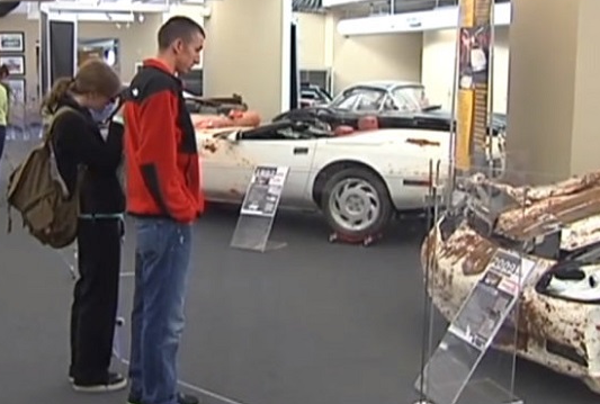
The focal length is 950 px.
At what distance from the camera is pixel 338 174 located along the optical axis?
799 centimetres

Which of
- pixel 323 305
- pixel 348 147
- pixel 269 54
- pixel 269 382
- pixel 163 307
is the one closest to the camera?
pixel 163 307

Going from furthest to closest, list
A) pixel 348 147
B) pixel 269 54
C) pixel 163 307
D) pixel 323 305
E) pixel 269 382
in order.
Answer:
pixel 269 54
pixel 348 147
pixel 323 305
pixel 269 382
pixel 163 307

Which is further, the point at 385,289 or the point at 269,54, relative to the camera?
the point at 269,54

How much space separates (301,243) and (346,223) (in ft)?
1.37

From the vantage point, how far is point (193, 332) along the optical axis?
5.30 m

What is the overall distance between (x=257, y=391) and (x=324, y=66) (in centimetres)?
2228

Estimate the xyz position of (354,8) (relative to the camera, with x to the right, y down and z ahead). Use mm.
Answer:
(1414, -5068, 24947)

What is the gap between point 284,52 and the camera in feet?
46.8

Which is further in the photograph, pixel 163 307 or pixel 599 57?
pixel 599 57

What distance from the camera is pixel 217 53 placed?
14917 millimetres

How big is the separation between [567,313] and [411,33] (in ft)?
66.7

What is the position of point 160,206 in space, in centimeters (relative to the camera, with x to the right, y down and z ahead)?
(-51, 2, 348)

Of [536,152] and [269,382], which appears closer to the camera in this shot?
[269,382]

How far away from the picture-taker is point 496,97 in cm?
1012

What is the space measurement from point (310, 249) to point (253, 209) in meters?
0.68

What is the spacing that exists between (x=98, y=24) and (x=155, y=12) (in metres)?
3.38

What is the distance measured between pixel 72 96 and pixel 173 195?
3.25ft

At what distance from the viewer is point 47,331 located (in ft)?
17.3

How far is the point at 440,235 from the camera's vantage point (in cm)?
518

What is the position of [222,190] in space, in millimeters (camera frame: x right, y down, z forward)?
(-714, -103, 8725)

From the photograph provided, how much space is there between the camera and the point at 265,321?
18.1ft

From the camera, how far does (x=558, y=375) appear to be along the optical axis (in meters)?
4.53
